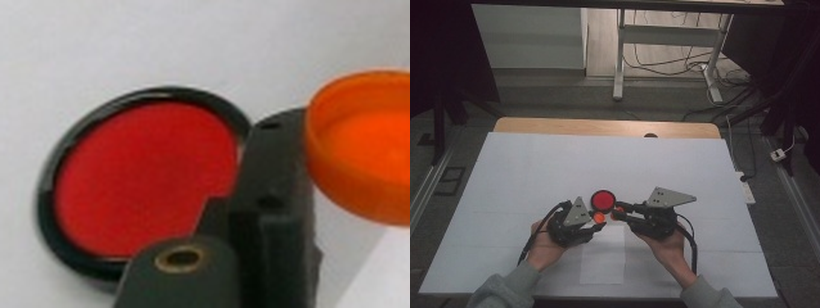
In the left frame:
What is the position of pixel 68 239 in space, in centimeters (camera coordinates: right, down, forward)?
(-3.7, 2.4, 18.8)

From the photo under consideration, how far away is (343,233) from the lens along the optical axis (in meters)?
0.177

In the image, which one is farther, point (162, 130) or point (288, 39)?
point (288, 39)

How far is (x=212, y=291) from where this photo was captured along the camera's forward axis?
0.070 metres

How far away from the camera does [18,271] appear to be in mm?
202

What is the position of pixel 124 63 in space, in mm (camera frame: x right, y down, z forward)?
(-27, -32, 246)

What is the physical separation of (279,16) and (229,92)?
39 millimetres

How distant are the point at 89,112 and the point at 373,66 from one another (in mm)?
93

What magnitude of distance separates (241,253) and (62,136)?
0.141 m

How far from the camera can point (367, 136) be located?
99 mm

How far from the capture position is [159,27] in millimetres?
254

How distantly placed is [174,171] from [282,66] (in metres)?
0.059

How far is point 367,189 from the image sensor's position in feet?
0.285

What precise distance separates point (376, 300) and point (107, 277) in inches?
2.86

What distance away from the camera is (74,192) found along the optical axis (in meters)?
0.199

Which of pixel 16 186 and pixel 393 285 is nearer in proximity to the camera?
pixel 393 285

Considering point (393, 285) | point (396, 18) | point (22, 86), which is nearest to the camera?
point (393, 285)

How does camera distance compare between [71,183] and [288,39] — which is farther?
[288,39]

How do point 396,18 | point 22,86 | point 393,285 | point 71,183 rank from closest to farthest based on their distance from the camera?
1. point 393,285
2. point 71,183
3. point 396,18
4. point 22,86

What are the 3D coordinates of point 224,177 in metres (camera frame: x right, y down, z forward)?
(0.006, 0.007, 0.186)

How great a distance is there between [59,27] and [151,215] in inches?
4.41

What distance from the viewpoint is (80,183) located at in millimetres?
201

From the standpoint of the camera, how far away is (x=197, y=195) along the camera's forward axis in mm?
186
